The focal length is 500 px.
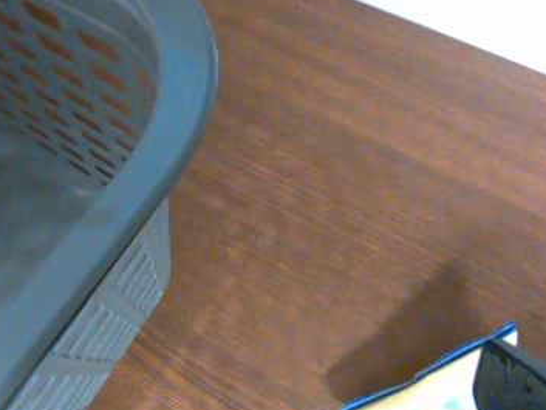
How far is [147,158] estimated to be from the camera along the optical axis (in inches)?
6.05

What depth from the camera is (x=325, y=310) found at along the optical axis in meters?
0.425

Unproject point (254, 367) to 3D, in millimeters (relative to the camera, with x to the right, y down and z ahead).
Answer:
(-15, 130, 405)

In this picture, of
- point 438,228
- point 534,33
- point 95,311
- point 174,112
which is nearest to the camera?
point 174,112

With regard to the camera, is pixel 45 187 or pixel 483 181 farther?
pixel 483 181

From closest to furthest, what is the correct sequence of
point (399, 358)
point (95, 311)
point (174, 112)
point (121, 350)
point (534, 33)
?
1. point (174, 112)
2. point (95, 311)
3. point (121, 350)
4. point (399, 358)
5. point (534, 33)

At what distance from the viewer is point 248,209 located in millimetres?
456

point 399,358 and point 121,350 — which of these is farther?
point 399,358

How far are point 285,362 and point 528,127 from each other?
0.322m

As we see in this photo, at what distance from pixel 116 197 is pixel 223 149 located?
333 millimetres

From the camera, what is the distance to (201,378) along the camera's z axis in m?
0.400

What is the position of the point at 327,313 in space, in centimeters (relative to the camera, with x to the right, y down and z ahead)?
(4.4, 9.0, 42.5)

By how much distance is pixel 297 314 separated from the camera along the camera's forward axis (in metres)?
0.423

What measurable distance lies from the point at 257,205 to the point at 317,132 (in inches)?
3.76

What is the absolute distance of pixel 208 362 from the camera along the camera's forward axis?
405 mm

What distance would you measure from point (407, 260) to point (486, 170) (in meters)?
0.119

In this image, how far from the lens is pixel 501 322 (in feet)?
1.406

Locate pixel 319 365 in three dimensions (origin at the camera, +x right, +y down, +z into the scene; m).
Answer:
(0.036, 0.128, 0.408)

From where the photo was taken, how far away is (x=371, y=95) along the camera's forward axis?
507mm

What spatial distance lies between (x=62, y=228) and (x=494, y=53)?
45.7 centimetres

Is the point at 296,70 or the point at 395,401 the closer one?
the point at 395,401

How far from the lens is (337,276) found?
437 millimetres

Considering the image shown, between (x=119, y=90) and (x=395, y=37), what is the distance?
370 millimetres
